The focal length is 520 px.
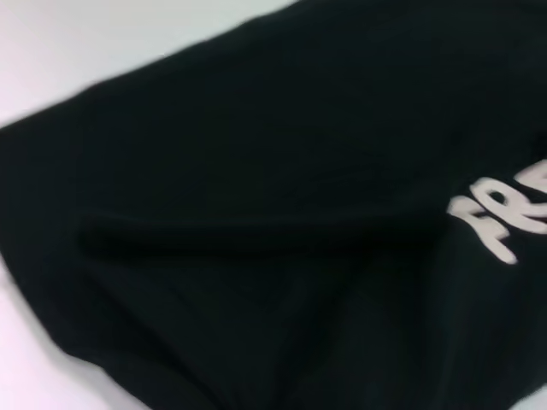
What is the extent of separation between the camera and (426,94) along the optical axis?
0.40m

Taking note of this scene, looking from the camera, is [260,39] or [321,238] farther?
[260,39]

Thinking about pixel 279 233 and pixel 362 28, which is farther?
pixel 362 28

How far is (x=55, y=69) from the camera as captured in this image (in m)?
0.43

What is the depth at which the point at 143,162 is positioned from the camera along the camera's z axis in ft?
1.18

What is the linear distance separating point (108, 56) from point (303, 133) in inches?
7.55

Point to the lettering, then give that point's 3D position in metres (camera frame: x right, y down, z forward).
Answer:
[508, 218], at (0.144, 0.006, 0.314)

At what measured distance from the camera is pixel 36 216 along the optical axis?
0.32 meters

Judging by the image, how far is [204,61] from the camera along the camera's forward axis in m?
0.43

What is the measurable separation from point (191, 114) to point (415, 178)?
0.17 metres

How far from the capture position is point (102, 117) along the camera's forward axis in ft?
1.28

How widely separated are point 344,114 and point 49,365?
10.00 inches

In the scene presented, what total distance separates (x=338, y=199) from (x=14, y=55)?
31.8cm

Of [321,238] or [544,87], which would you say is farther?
[544,87]

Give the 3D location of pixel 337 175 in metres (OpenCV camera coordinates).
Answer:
(0.046, -0.021, 0.344)

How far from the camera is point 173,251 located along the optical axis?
30.4cm

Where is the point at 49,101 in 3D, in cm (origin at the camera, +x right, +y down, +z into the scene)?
(-16.7, -8.2, 40.4)

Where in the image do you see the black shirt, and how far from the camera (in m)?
[256, 170], 0.350 m

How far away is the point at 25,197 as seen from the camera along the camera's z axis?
33.5cm
